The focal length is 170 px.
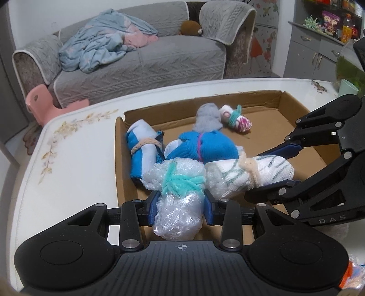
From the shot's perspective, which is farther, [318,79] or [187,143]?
[318,79]

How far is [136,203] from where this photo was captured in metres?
0.109

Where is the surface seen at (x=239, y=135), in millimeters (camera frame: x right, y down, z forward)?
(94, -32, 269)

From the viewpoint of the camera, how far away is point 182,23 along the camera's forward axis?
1.171 meters

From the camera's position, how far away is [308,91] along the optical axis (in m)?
0.407

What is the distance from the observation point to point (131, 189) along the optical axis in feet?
0.594

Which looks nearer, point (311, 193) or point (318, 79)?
point (311, 193)

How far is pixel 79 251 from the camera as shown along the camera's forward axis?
4.7cm

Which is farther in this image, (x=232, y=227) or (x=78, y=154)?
(x=78, y=154)

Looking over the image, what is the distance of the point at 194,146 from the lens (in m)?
0.192

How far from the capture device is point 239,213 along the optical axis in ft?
0.285

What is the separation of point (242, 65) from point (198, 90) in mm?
1019

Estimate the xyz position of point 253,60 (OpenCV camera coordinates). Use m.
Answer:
(0.658, -0.876, 1.306)

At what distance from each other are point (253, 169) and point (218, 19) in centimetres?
122.0

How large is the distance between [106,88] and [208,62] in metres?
0.672

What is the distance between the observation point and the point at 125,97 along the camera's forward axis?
14.78 inches

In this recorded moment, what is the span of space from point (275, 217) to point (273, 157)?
9.3 cm
